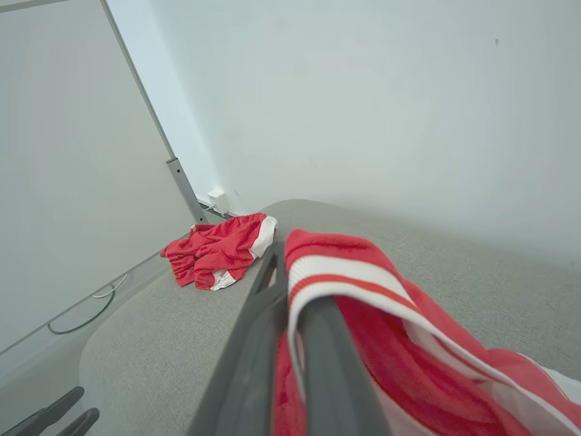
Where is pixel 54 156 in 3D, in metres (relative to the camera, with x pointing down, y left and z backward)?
(-0.176, 0.678, -0.876)

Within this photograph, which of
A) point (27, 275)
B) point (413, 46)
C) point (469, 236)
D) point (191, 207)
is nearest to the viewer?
point (413, 46)

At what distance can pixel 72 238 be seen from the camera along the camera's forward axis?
93.8 cm

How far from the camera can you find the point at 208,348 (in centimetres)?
38.3

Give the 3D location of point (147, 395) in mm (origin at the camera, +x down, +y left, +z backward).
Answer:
(225, 182, -361)

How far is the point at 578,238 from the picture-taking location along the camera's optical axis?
0.43 m

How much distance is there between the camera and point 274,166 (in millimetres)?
924

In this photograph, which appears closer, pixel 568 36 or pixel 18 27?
pixel 568 36

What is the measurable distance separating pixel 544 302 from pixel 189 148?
50.10 inches

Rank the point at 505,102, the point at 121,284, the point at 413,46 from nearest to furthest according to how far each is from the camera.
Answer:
the point at 505,102, the point at 413,46, the point at 121,284

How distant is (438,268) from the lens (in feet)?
1.25

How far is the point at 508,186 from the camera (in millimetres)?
470

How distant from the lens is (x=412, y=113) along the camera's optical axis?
0.54 metres

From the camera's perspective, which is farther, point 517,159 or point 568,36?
point 517,159

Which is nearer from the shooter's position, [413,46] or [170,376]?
[170,376]

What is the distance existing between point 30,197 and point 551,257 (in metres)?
1.24

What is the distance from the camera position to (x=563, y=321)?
0.27 m

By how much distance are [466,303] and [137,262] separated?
3.514 feet

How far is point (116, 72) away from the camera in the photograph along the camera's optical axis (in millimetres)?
943

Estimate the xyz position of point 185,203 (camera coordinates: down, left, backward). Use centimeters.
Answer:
(-5.3, 40.3, -116.4)

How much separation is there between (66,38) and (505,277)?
114.6 cm

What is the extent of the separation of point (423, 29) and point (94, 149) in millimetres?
941

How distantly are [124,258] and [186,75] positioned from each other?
66.4 cm
